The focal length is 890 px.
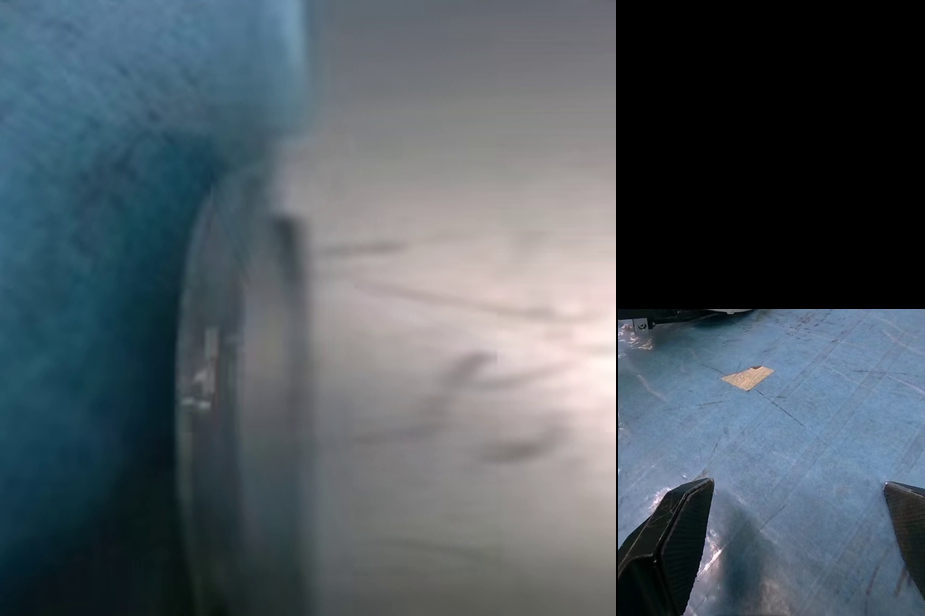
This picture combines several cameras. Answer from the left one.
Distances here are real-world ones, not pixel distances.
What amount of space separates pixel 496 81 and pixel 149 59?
5.8 centimetres

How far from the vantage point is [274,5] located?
0.141m

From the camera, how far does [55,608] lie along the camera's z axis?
72 mm

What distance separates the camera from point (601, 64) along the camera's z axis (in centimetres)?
6.6

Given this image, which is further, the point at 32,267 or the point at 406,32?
the point at 32,267

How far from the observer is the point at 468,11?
7.0 centimetres

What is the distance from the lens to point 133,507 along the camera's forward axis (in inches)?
3.36

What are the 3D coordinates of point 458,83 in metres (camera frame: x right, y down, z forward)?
(0.011, -0.016, 0.065)

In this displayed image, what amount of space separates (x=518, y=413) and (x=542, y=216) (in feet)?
0.045

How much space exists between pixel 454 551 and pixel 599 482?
0.41 inches

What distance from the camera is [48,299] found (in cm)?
9.1

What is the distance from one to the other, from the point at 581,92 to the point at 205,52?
0.225 ft

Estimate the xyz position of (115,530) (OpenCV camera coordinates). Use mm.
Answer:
(-18, 21, 82)

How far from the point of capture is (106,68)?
0.340 feet

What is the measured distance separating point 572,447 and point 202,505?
2.8cm

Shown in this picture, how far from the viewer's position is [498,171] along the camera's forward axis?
0.202 feet

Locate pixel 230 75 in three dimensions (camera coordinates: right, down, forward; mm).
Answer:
(-11, -32, 126)

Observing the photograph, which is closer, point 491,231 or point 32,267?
point 491,231

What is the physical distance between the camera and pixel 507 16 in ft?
0.226

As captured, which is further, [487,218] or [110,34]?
[110,34]
